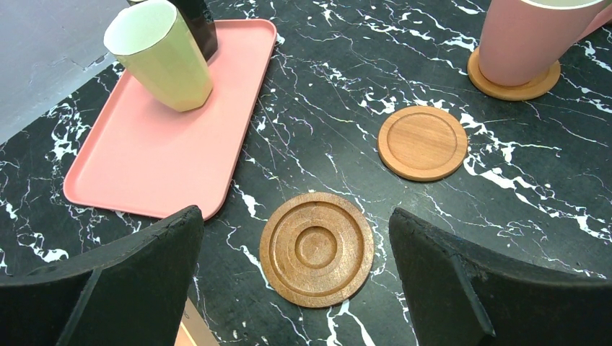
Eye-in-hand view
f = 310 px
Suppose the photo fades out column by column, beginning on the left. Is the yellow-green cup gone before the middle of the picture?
yes
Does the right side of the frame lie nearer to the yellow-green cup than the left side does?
no
